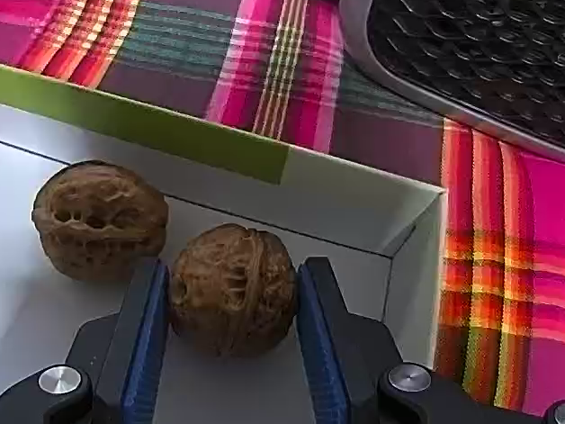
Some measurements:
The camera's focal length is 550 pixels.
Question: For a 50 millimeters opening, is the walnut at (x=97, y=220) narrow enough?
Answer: Yes

